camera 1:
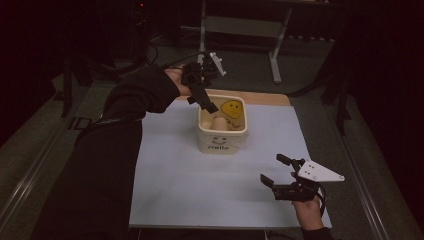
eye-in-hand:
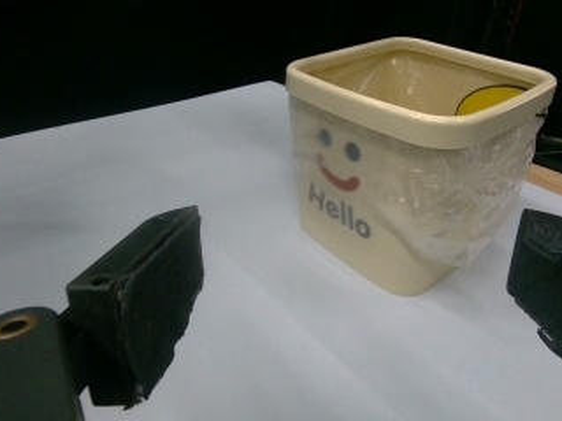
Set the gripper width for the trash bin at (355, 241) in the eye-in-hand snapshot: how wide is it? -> The physical width of the trash bin at (355, 241) in the eye-in-hand snapshot comes out to 174 millimetres.
